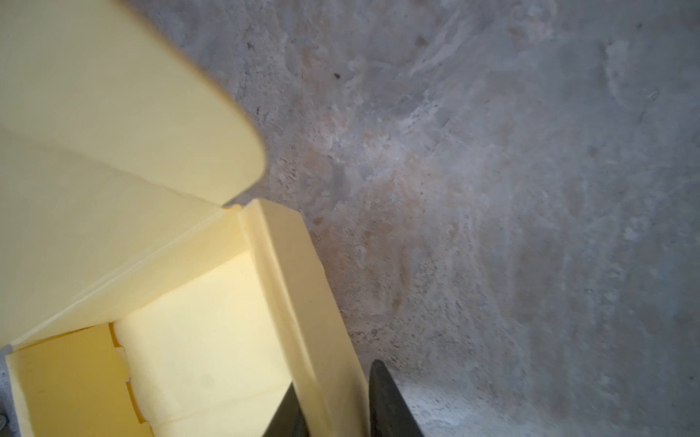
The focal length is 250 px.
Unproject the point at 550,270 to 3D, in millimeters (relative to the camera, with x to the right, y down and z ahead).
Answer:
(95, 15, 109)

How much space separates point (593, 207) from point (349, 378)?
0.123 meters

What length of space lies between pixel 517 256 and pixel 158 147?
0.442 ft

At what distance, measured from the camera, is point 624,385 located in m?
0.105

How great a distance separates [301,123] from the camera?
13.0 cm

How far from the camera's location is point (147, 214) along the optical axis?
0.062 m

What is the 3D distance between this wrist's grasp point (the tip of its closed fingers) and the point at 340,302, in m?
0.038

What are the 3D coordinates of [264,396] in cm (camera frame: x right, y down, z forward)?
(-3.9, 8.1, 13.2)

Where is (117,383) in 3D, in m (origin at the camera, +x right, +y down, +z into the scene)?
(-0.131, 0.082, 0.146)

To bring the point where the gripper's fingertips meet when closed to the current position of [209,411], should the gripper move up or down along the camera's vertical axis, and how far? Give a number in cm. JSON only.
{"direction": "down", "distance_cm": 4.4}

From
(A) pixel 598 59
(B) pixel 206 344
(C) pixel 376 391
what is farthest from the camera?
(B) pixel 206 344

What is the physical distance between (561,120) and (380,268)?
0.100m

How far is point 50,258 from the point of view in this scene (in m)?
0.064

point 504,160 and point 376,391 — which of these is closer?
point 376,391

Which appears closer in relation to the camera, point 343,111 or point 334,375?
point 334,375

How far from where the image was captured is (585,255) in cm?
10.7

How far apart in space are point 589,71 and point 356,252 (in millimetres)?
124

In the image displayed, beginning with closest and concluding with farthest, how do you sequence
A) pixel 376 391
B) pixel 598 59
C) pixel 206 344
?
pixel 376 391 < pixel 598 59 < pixel 206 344

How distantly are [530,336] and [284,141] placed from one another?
148mm

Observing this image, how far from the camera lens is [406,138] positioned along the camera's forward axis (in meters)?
0.120

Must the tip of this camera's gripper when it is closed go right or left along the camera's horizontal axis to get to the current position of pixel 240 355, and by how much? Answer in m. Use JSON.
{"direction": "left", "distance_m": 0.052}

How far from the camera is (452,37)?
115mm

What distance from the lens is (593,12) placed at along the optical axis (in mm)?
104

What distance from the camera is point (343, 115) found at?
0.411 feet

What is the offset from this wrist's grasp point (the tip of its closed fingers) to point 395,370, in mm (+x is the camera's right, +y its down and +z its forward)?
(30, 13, 29)

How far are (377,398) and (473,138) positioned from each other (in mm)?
109

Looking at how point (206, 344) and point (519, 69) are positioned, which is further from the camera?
point (206, 344)
